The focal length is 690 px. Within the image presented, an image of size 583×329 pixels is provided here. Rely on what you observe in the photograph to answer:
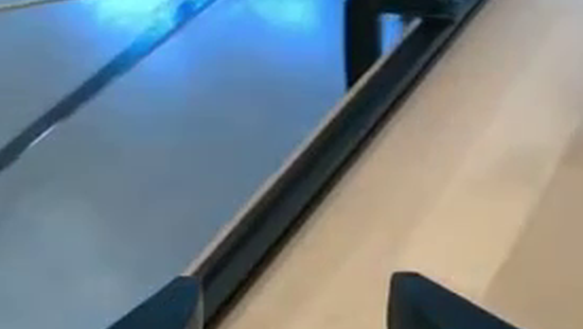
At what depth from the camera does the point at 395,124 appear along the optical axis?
429mm

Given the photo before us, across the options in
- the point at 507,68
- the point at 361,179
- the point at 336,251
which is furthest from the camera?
the point at 507,68

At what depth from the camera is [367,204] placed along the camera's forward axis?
380 millimetres

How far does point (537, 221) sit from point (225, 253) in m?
0.16

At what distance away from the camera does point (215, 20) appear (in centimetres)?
223.2

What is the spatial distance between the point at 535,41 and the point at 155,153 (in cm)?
138.5

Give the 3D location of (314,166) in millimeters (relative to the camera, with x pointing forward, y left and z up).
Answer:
(385, -12, -1)

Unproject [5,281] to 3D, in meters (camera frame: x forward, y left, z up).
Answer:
(1.479, 0.643, -0.261)

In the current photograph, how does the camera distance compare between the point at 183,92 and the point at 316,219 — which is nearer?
the point at 316,219

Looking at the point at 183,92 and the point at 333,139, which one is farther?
the point at 183,92

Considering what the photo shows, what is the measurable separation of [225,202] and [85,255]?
0.34m

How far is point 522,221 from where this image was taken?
36.4cm

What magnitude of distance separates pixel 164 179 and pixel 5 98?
682mm

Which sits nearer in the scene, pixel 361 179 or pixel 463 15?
pixel 361 179

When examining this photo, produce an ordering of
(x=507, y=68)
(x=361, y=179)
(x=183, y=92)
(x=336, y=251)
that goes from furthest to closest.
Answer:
1. (x=183, y=92)
2. (x=507, y=68)
3. (x=361, y=179)
4. (x=336, y=251)

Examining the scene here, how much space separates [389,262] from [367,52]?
21.1 cm

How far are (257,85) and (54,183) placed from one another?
62.0 cm

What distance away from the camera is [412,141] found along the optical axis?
0.42 m

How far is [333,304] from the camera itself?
331 millimetres

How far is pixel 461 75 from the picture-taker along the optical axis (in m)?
0.46

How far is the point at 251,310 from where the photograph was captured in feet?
1.09

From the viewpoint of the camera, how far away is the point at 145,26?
224.1 centimetres

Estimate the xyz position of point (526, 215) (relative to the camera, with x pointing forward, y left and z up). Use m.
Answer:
(0.367, -0.122, -0.027)
